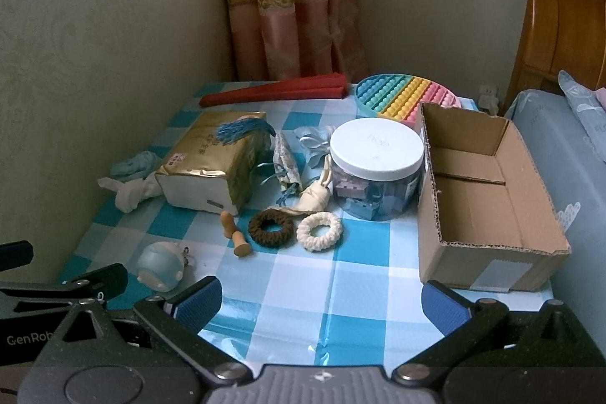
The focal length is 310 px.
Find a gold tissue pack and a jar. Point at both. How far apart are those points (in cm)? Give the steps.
Gold tissue pack: pixel (200, 172), depth ≈ 30.6 cm
Jar: pixel (376, 155), depth ≈ 30.1 cm
Difference across the image ≈ 18.1 cm
Depth difference = 30.6 − 30.1 = 0.5 cm
Distance = √(difference across the image² + depth difference²) = √(18.1² + 0.5²) = 18.1 cm
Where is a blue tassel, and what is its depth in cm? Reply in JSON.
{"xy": [228, 132], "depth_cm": 34.4}
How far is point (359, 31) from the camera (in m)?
1.070
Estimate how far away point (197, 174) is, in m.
0.306
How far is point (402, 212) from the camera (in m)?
0.336
